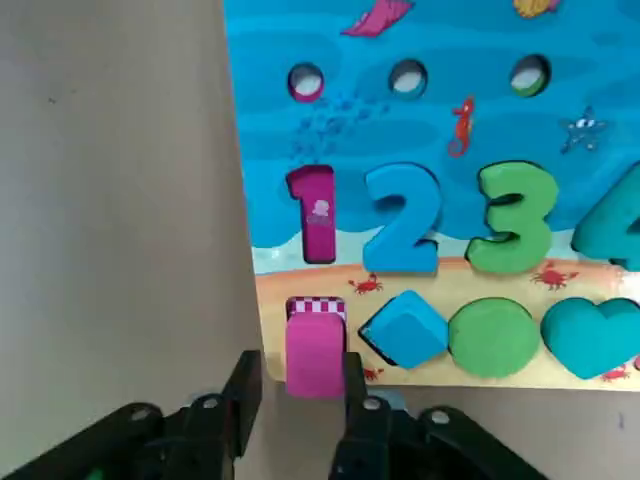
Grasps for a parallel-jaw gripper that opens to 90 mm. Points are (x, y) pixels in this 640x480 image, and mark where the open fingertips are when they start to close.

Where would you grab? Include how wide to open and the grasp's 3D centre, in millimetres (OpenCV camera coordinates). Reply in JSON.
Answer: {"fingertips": [[264, 343], [373, 348]], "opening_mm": 45, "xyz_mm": [-1, 42, 161]}

